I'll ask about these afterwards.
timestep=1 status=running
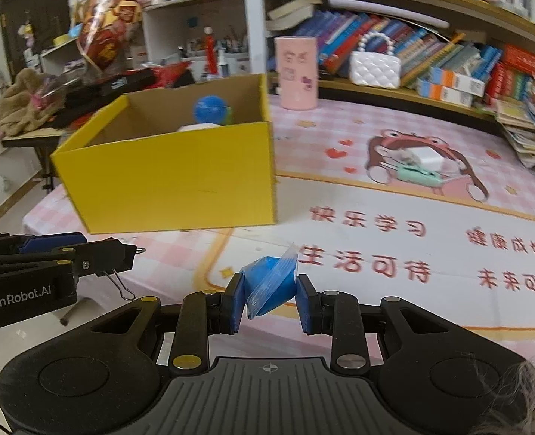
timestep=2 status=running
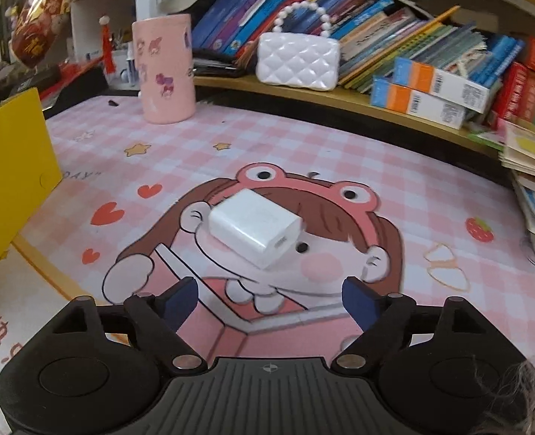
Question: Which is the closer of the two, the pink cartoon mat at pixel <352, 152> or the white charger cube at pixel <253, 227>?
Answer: the white charger cube

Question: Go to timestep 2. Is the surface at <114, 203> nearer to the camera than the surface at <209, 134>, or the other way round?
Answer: the surface at <114, 203>

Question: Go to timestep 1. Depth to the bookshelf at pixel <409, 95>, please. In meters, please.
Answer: 0.576m

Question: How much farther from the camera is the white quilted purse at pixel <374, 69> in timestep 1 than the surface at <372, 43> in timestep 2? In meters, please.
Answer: 0.217m

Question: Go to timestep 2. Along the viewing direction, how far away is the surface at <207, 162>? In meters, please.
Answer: 0.299m

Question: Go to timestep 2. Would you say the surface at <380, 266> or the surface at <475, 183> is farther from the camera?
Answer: the surface at <475, 183>

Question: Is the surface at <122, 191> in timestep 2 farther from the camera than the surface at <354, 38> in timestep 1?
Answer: no

